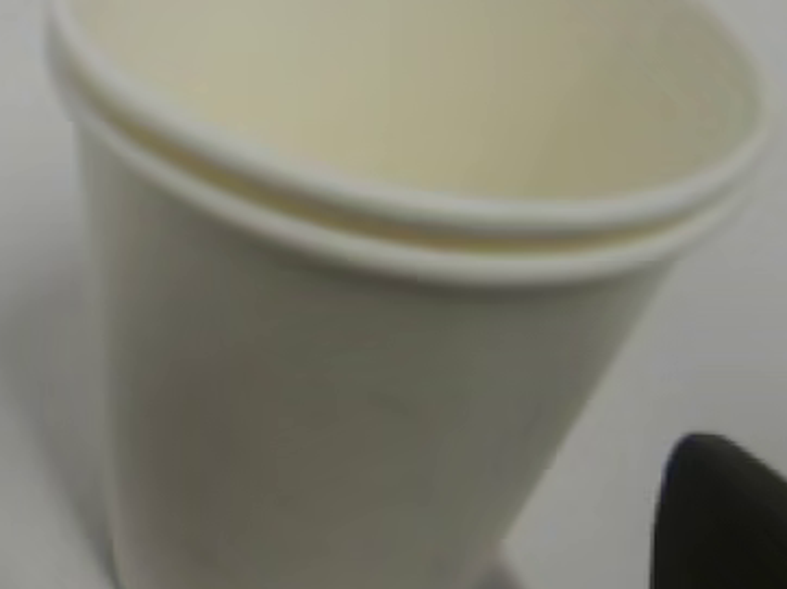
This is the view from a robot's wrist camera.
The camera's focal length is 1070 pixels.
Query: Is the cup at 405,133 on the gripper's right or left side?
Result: right
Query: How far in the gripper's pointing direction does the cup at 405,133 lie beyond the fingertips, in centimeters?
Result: 3.9
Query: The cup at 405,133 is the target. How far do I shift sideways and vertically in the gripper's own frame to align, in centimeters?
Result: right 1.5 / up 2.7
